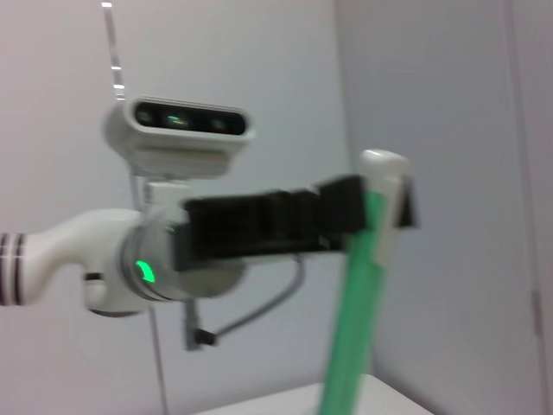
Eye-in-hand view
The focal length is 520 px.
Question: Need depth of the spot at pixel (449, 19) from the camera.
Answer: about 0.615 m

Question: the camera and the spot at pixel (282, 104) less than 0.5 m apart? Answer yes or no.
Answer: no

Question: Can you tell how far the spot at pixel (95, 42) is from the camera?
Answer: about 0.739 m

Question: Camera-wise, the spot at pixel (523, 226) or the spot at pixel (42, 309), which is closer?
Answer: the spot at pixel (523, 226)

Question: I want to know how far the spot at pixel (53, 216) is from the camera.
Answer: about 0.740 m

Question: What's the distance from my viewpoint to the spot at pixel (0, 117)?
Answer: about 0.708 m

